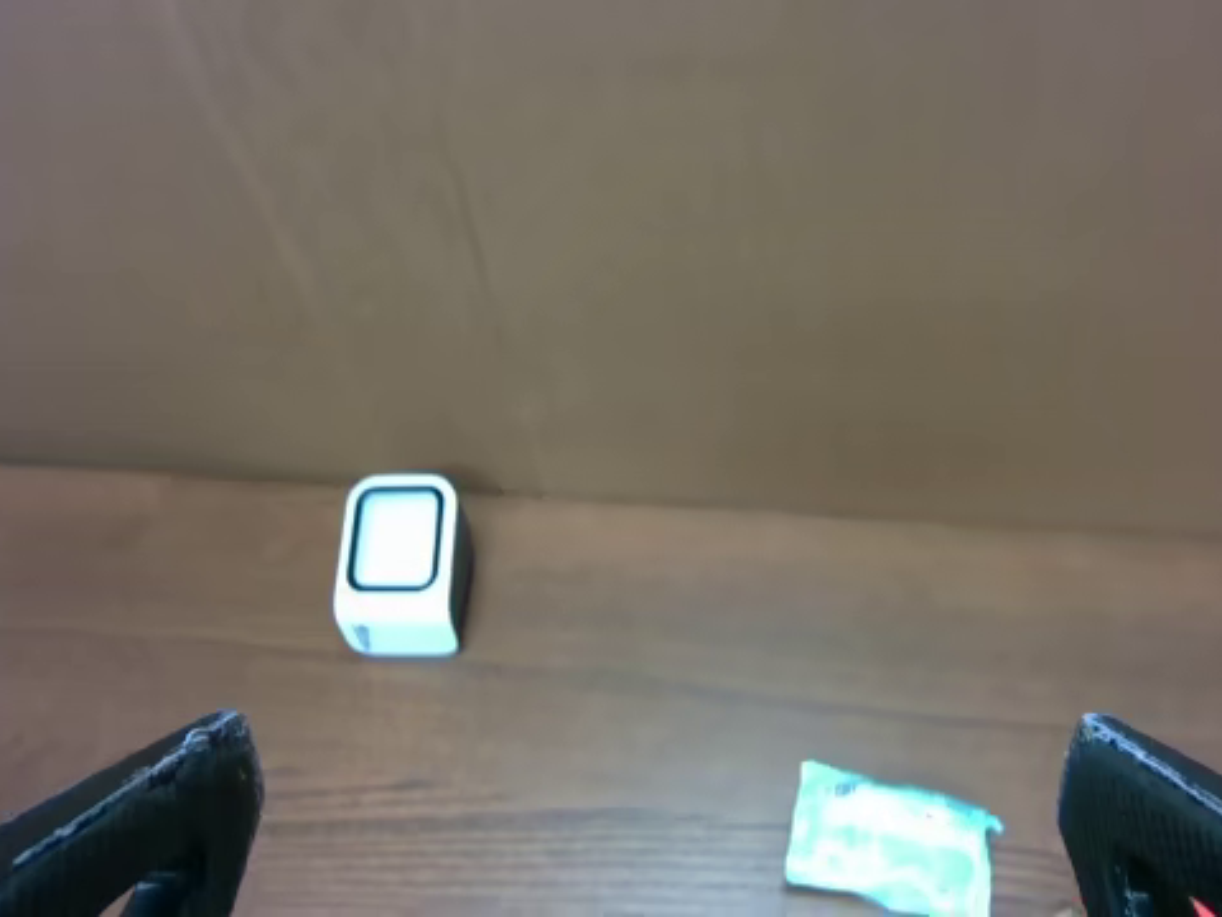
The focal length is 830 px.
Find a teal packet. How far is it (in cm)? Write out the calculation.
Location: (889, 836)
Endpoints: (792, 821), (992, 871)
Apparent size = √((992 - 792)² + (871 - 821)²) = 206 px
Real size ≈ 12.2 cm
Distance from the camera = focal length · real size / apparent size = 830 · 12.2 / 206 = 49.2 cm
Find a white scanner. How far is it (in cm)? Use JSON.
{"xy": [398, 566], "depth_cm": 63.0}
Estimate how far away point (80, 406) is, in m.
0.766
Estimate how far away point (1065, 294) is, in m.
0.507
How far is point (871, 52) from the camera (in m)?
0.414
